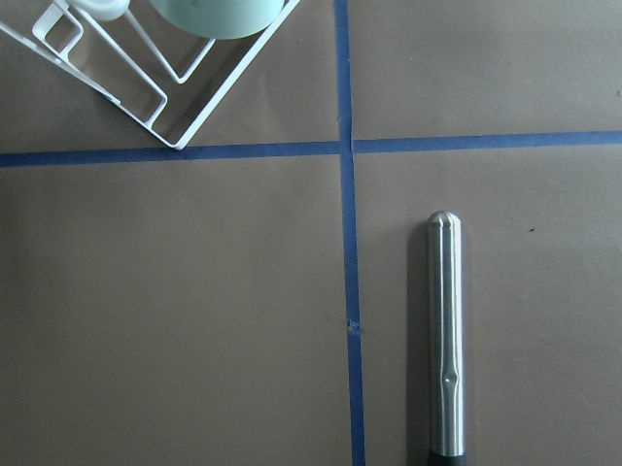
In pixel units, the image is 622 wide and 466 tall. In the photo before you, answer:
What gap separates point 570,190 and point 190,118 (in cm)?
28.6

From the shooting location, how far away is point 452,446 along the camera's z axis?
0.330 meters

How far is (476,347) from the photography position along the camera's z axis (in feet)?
1.109

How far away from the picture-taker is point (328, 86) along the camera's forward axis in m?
0.332

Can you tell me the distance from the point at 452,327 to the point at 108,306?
9.98 inches

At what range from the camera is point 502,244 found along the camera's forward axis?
33.7 cm

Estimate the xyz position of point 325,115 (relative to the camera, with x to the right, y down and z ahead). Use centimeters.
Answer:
(1.0, -8.9, 33.3)

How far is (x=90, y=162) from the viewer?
331 millimetres

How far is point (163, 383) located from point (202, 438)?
1.98 inches

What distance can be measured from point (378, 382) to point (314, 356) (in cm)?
5.2

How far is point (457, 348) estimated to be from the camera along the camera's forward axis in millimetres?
330

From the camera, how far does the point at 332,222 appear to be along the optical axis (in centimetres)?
33.5

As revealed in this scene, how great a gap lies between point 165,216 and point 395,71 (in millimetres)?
200

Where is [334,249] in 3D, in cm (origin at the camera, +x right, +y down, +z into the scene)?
(1.7, 1.1, 33.6)

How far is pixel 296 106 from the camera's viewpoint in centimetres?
33.2

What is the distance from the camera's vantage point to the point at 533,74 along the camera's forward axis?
0.334m

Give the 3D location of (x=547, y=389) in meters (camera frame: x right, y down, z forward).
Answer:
(0.178, 0.117, 0.340)

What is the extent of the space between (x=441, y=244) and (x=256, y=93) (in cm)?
17.5
